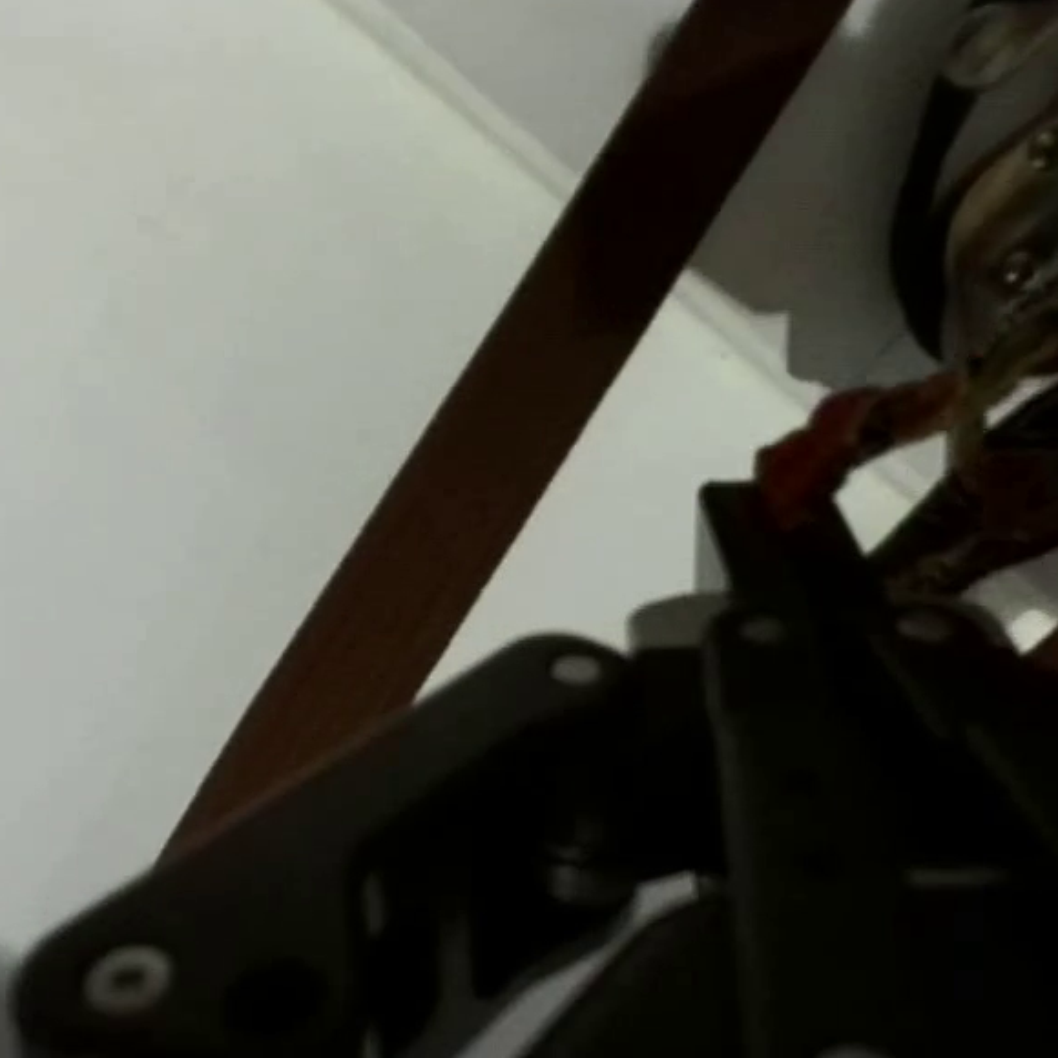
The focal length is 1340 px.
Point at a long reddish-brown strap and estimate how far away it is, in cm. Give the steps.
Position in the image: (650, 176)
Edge pixels: (534, 261), (644, 330)
Apparent span = sqrt((644 - 534)^2 + (330 - 261)^2) = 130 px
True span: about 1.9 cm
Depth = focal length * true span / apparent span = 1340 * 1.9 / 130 = 19.6 cm
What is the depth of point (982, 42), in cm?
19.0
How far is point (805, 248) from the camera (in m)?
0.216
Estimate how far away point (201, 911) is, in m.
0.090
